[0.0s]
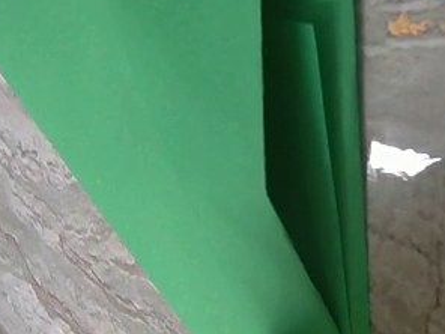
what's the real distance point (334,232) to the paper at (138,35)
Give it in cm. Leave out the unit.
4.1
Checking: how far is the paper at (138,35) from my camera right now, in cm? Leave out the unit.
8.9
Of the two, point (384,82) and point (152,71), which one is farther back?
point (152,71)
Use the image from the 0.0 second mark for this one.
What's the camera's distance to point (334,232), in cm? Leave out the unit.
7.6
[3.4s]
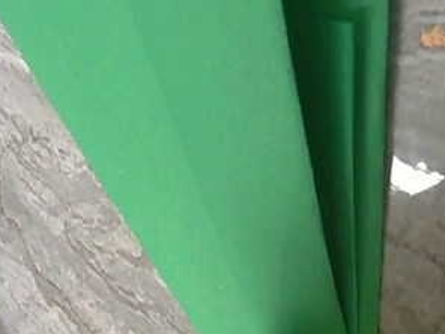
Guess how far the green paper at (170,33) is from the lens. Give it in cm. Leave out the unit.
8.6
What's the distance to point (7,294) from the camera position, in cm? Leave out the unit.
16.8
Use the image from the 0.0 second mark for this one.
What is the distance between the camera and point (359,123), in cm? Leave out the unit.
6.9
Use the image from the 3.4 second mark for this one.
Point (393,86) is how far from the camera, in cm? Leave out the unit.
6.6
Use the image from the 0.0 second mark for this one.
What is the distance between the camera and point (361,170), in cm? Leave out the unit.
7.1
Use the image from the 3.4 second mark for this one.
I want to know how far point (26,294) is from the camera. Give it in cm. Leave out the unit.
15.9
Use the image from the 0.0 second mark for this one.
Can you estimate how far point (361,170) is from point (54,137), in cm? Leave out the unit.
6.8
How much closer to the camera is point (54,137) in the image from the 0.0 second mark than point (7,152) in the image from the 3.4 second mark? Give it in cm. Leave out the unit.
2.3
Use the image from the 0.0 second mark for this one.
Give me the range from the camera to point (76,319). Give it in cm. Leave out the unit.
14.2
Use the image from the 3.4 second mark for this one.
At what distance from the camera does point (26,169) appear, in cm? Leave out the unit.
13.6
